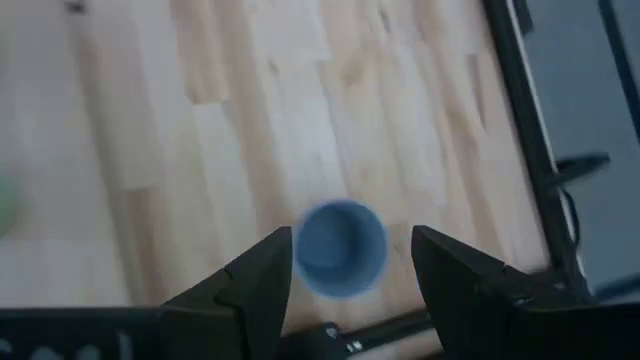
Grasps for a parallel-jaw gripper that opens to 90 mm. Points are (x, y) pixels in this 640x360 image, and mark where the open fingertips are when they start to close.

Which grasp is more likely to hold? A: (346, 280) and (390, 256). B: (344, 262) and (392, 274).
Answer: B

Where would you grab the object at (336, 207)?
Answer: [[348, 252], [396, 266]]

